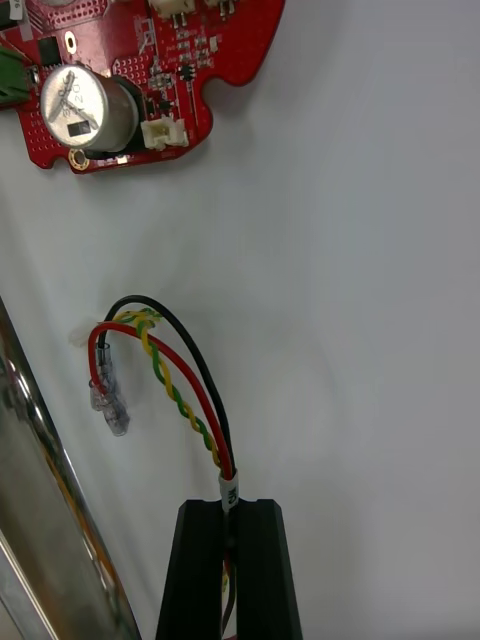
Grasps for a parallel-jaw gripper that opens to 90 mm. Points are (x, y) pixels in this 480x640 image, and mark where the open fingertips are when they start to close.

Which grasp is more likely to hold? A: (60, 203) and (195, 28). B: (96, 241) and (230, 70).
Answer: A

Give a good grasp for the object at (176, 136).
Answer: [[116, 17], [133, 198]]

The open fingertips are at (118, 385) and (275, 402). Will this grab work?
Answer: Yes

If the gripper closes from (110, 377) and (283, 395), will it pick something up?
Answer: Yes

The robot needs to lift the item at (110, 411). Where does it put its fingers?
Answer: [[88, 384], [296, 354]]

